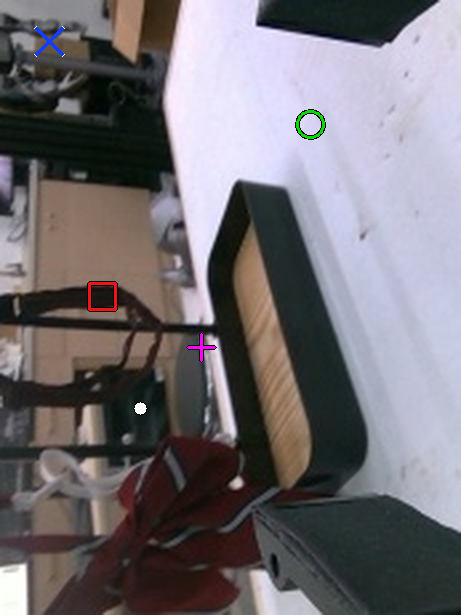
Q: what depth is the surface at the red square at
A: About 0.381 m.
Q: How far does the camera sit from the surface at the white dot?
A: About 3.045 m.
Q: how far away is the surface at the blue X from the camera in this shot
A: About 3.654 m.
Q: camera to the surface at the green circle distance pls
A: About 0.346 m.
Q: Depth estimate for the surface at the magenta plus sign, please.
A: About 1.406 m.
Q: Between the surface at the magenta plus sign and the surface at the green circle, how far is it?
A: About 1.086 m.
